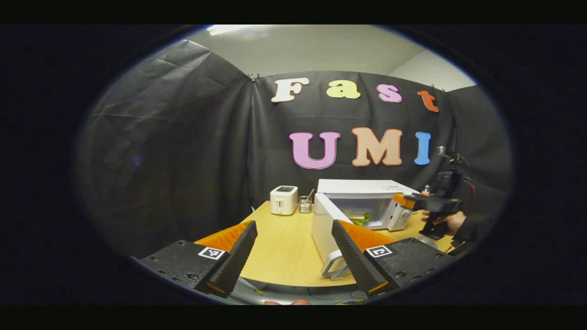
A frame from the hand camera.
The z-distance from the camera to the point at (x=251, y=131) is 35 in.
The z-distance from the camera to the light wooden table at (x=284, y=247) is 19 in.
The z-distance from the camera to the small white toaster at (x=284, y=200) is 28 in.
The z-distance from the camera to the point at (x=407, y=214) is 16 in.
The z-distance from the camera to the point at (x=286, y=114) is 33 in.
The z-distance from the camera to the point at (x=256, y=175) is 37 in.
